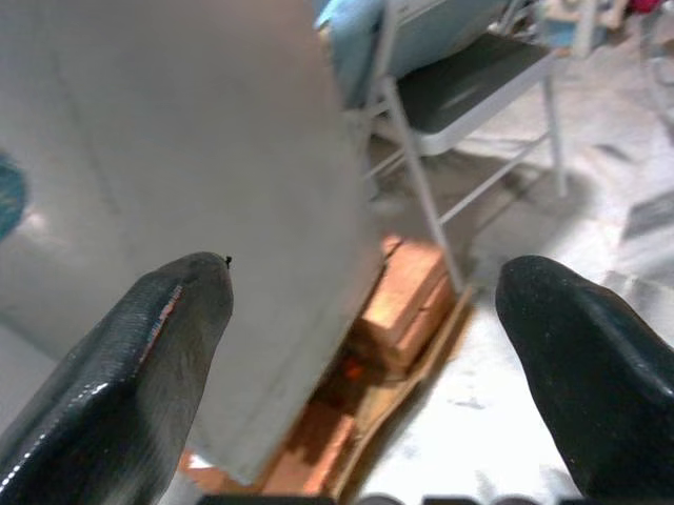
What's the camera's distance to the spot at x=503, y=284? Answer in a sentence.
Answer:
In this image, the depth of the spot at x=503, y=284 is roughly 10.6 cm.
Can you tell if the spot at x=374, y=37 is more than 39 cm away from the camera? Answer yes or no.
Answer:
Yes.
Which sits closer to the camera, the spot at x=43, y=231 or the spot at x=575, y=338, in this frame? Answer in a sentence.
Answer:
Between the spot at x=43, y=231 and the spot at x=575, y=338, the one more in the foreground is the spot at x=575, y=338.
Which is the more distant of the spot at x=98, y=193 and the spot at x=295, y=361? Answer in a sentence.
Answer:
As for the spot at x=98, y=193 and the spot at x=295, y=361, the farther away is the spot at x=295, y=361.
In this picture, how far from the camera is the spot at x=393, y=389? Answer in a sentence.
Answer:
In this image, the depth of the spot at x=393, y=389 is roughly 83.4 cm.
